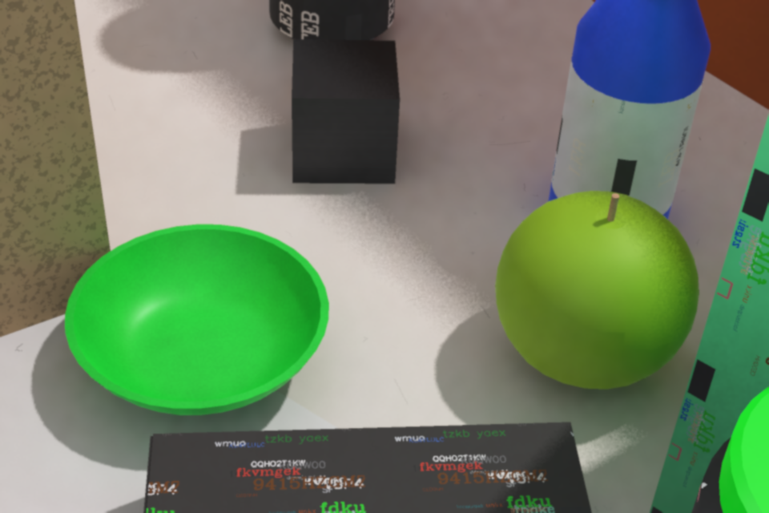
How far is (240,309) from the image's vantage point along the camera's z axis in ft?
1.536

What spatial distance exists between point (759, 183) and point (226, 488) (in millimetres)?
178

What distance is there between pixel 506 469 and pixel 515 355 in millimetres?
84

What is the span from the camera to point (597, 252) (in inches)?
16.24

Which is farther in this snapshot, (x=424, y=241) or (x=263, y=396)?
(x=424, y=241)

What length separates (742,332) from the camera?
0.345 meters

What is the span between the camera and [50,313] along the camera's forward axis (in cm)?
46.5

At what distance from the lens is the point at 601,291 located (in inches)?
16.10

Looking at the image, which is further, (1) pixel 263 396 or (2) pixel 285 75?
(2) pixel 285 75

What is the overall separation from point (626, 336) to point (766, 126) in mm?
121

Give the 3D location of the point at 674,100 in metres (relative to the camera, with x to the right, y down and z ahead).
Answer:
(0.106, -0.057, 0.460)

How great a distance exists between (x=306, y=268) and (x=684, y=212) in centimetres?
17.2

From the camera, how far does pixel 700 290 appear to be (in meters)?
0.493

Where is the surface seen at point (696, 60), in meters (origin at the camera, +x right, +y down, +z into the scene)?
(0.113, -0.071, 0.454)

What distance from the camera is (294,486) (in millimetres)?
377

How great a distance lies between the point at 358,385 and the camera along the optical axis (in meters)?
0.449
